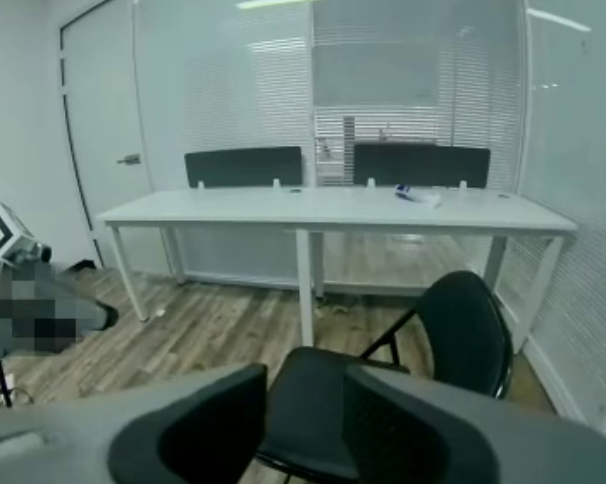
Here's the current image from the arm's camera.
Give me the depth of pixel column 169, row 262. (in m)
2.03
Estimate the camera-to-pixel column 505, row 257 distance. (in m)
1.45
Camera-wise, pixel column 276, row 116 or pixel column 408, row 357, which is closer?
pixel column 408, row 357
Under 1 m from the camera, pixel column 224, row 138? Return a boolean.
false
